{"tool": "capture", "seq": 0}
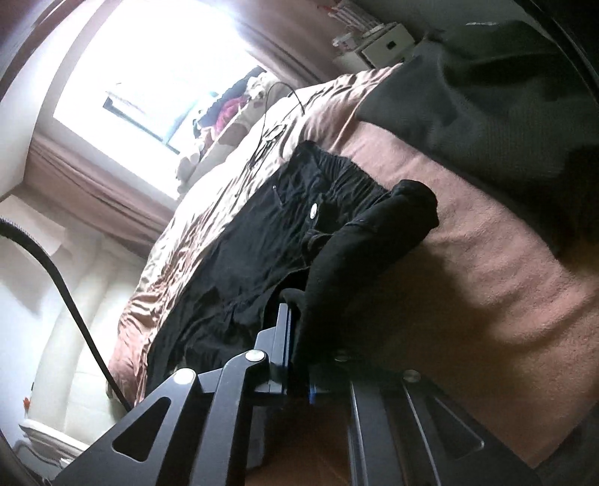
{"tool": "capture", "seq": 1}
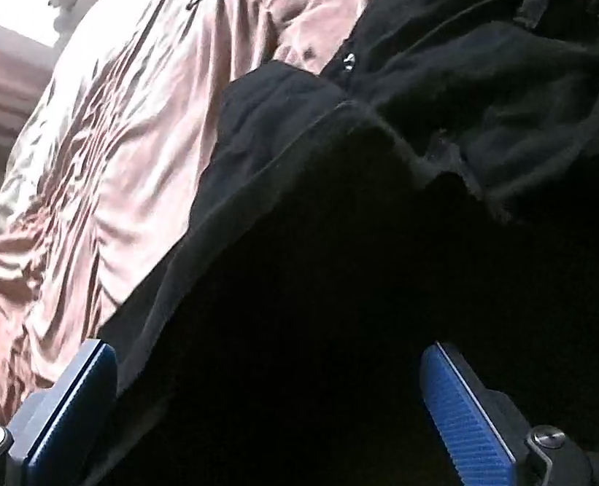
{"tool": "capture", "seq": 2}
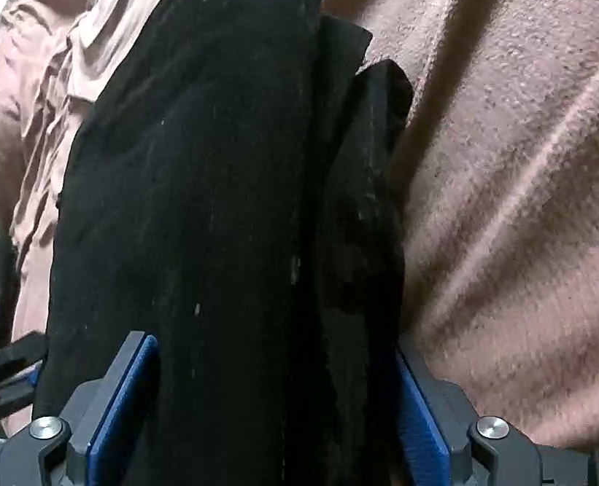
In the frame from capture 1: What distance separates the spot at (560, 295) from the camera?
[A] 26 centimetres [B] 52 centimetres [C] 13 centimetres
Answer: [C]
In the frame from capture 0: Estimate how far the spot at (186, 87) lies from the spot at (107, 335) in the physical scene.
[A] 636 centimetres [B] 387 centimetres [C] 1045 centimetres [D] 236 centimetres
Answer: [D]
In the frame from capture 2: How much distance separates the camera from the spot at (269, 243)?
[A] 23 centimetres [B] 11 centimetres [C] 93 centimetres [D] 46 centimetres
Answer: [B]
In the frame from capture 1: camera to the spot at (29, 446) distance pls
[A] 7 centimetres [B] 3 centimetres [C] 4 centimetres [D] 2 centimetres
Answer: [A]
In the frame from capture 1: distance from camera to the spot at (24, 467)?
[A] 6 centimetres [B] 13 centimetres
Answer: [A]
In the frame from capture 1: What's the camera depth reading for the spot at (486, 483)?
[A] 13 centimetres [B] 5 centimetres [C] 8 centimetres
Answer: [C]
